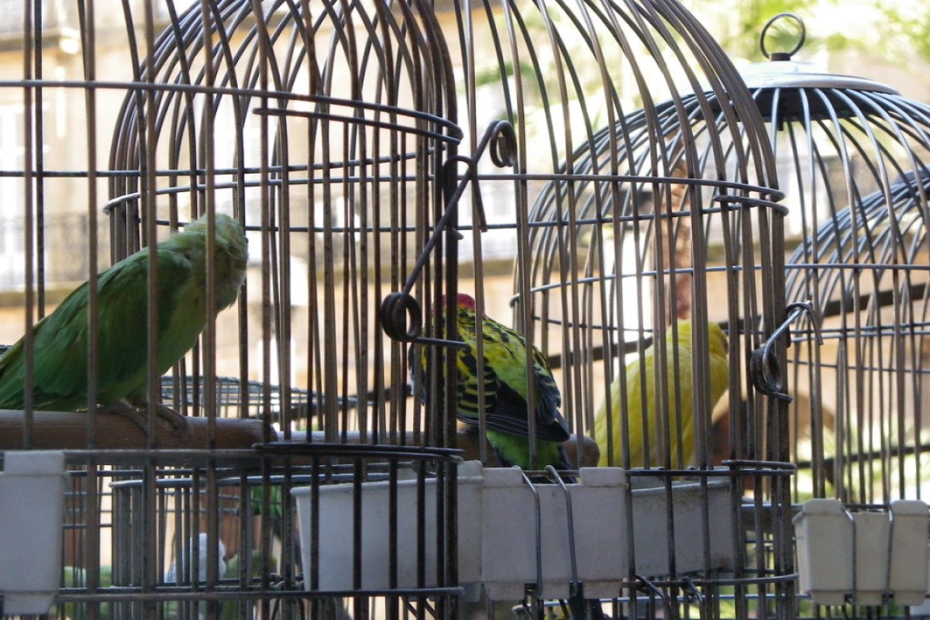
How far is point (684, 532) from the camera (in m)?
4.34
